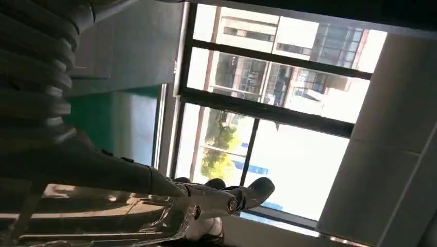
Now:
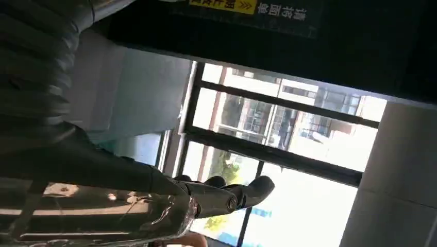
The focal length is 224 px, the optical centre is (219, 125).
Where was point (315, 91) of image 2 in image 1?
[310, 48]
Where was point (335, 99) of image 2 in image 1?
[330, 55]
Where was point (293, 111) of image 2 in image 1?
[287, 70]
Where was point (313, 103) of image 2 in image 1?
[308, 59]
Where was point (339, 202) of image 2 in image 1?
[331, 154]
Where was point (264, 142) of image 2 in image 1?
[259, 100]
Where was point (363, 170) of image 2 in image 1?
[355, 122]
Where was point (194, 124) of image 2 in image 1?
[188, 85]
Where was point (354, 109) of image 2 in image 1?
[350, 63]
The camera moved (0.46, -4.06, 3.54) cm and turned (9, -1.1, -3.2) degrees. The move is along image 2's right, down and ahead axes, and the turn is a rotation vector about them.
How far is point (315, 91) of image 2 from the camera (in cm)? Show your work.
Same point in image 1: (310, 48)
Lens distortion: small
Without the rotation = (310, 48) rotated by (-9, 1.1, 3.2) degrees = (315, 90)
Disparity in y = 90 - 91 = -1 px, too small to triangulate
Depth by eye ~ 248.1 cm
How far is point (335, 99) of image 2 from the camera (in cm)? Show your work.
Same point in image 1: (330, 55)
Lens distortion: small
Without the rotation = (330, 55) rotated by (-9, 1.1, 3.2) degrees = (334, 98)
Disparity in x = 334 - 335 = -1 px, too small to triangulate
Depth by eye ~ 243.9 cm
